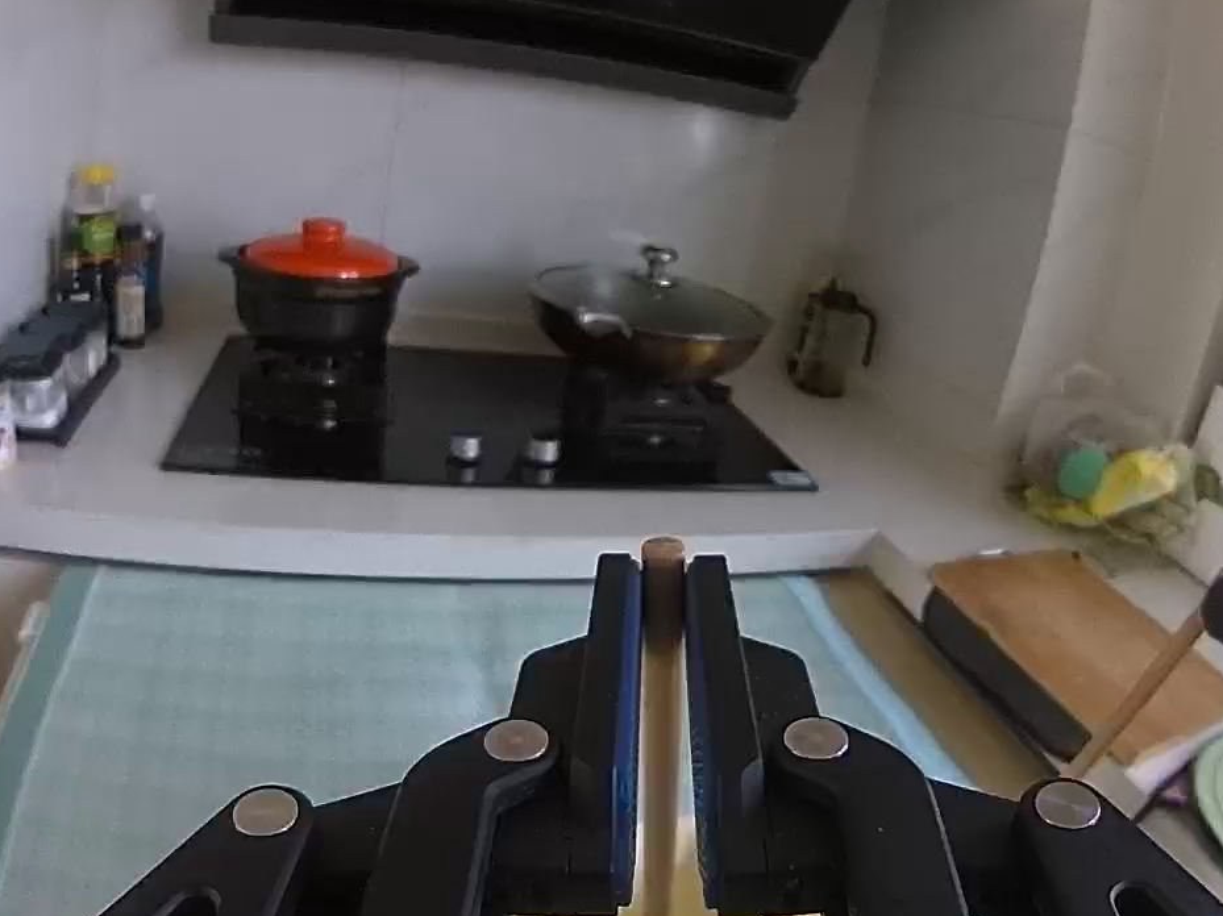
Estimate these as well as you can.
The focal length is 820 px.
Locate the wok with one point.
x=650, y=321

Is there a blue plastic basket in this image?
No

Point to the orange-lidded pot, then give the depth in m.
x=317, y=294, 0.851 m

